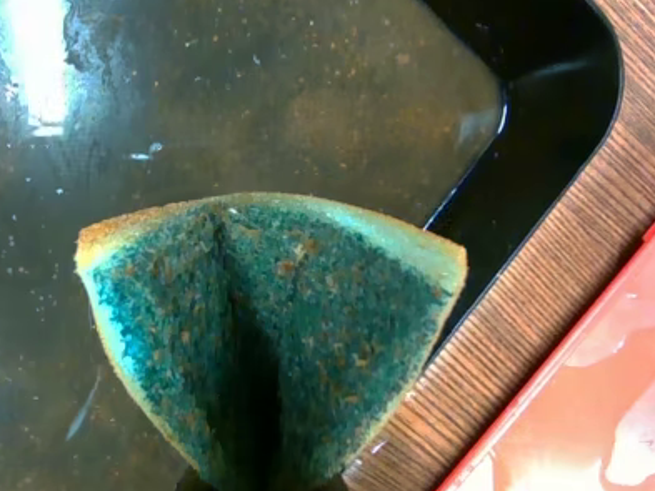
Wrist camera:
- the black metal tray at x=532, y=64 observed depth: 17.3 centimeters
- camera-to-point at x=114, y=4 distance: 15.2 centimeters
- the green sponge at x=265, y=330 camera range: 7.6 centimeters
- the point at x=494, y=205 camera range: 17.0 centimeters
